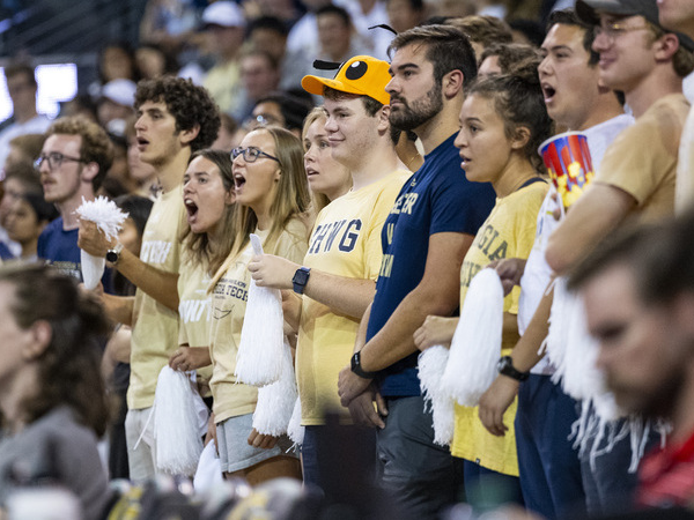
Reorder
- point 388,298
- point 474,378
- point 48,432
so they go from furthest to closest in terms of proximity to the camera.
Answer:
point 388,298, point 474,378, point 48,432

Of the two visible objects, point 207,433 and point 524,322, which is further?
point 207,433

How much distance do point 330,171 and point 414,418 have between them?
1909mm

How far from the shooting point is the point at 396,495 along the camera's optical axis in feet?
25.7

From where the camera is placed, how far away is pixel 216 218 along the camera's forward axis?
34.7 feet

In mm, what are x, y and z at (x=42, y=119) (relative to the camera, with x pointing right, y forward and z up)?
(-2708, 20016, 1249)

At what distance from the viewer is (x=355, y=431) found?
4551 millimetres

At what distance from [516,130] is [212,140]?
4.84 metres

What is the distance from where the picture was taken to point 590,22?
22.4 ft

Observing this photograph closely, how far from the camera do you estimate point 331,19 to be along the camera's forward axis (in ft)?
57.9

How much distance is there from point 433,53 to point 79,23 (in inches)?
705

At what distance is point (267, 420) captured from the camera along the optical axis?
904 centimetres

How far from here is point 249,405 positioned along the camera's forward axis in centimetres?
953

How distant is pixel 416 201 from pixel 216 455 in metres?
2.17

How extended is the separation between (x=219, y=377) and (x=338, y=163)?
41.5 inches

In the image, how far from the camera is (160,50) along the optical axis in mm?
21402

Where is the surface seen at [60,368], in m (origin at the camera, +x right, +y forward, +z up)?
(-0.76, 5.97, -0.29)

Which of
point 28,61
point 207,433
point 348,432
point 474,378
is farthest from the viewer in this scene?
point 28,61

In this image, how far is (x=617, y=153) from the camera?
6071 millimetres

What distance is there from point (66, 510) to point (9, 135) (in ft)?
51.8

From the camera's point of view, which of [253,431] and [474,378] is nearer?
[474,378]

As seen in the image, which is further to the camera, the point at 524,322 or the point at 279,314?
the point at 279,314

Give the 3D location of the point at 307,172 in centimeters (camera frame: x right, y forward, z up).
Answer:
(-17, 976, 38)
